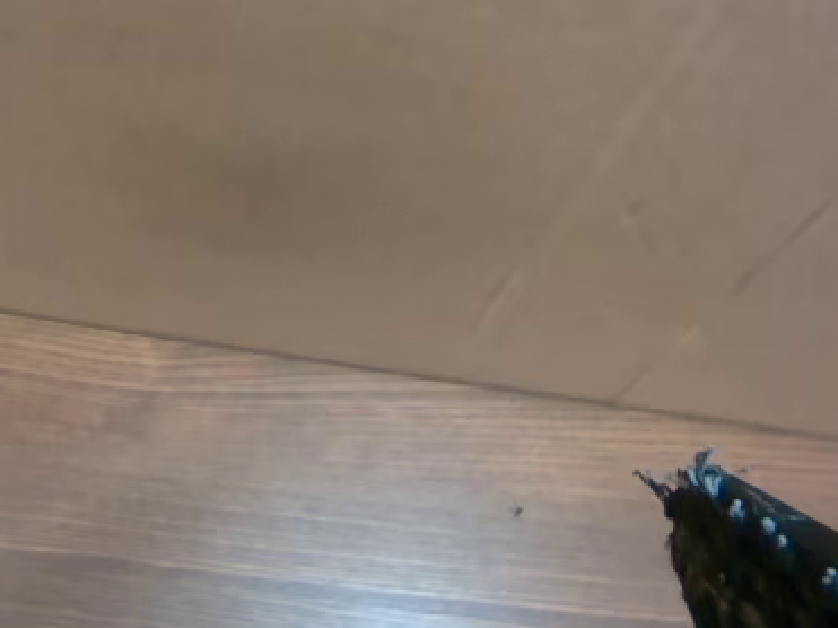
fingers to the plain brown board near x=387, y=100 how far
Report lengths in cm. 29.9 cm.
